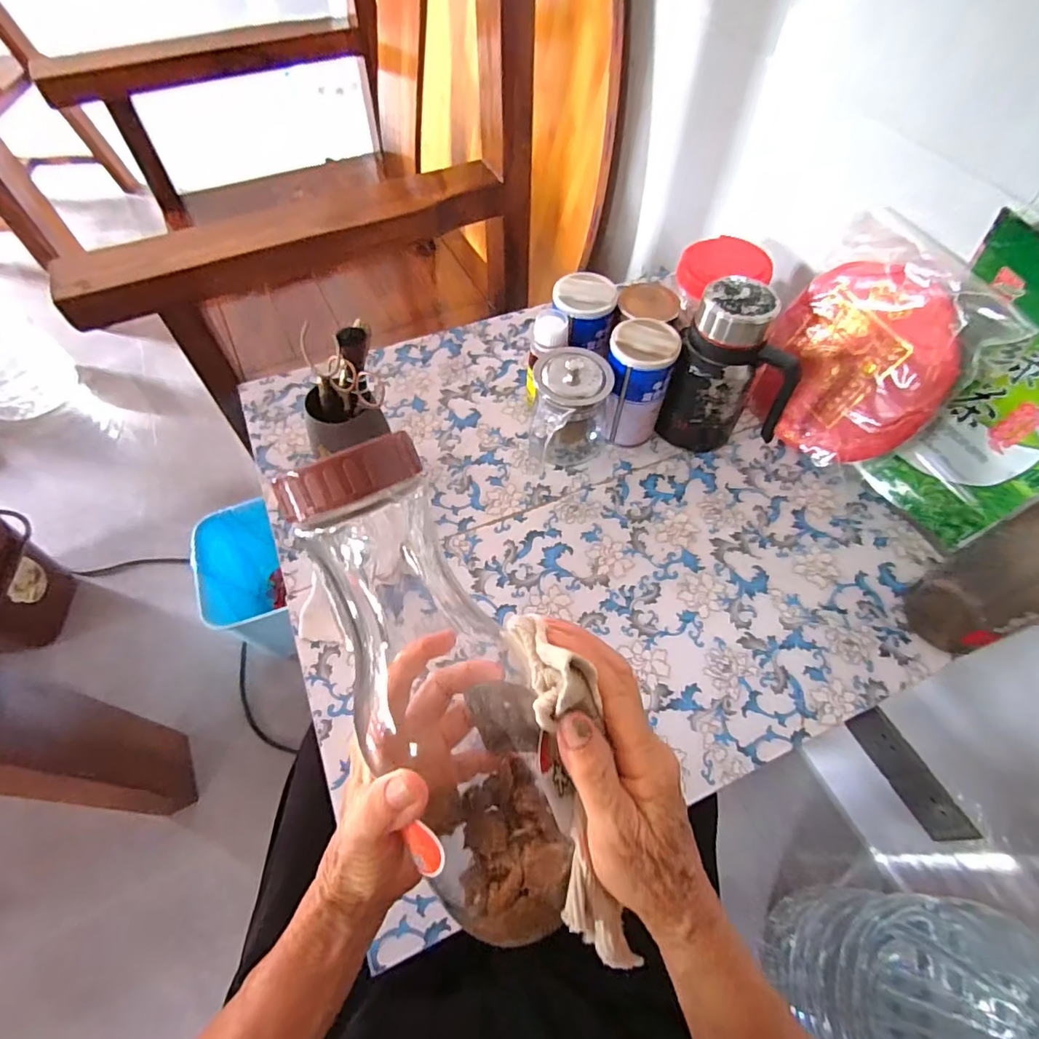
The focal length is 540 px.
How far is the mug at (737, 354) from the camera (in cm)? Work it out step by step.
Endpoints: (755, 280), (706, 453)
Real span ≈ 17.9 cm
Apparent span = √((755 − 706)² + (453 − 280)²) = 180 px
Distance = focal length × real span ÷ apparent span = 540 × 17.9 ÷ 180 = 53.7 cm
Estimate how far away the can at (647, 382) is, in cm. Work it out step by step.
Endpoints: (653, 319), (612, 444)
Real span ≈ 13.6 cm
Apparent span = √((653 − 612)² + (444 − 319)²) = 132 px
Distance = focal length × real span ÷ apparent span = 540 × 13.6 ÷ 132 = 55.6 cm
